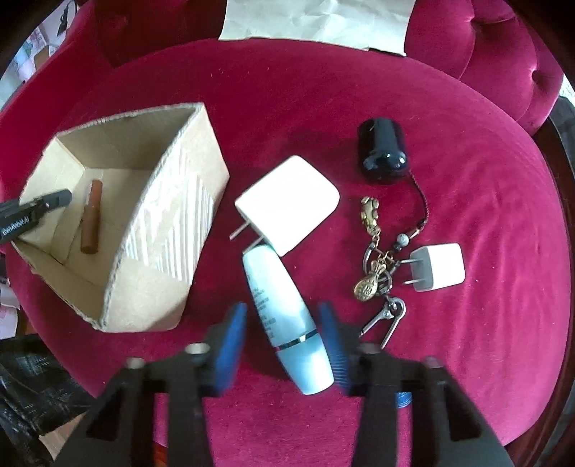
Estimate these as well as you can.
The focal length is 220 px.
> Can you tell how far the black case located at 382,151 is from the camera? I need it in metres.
Estimated at 0.122 m.
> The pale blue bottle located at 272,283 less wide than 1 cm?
no
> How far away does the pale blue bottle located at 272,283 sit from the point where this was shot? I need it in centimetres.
It's 11.5 cm away.
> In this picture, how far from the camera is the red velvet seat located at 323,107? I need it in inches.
Estimated at 6.7 in.
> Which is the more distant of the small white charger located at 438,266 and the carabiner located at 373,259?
The carabiner is the farther one.
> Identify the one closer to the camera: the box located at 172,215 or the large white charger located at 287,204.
The box, I think.
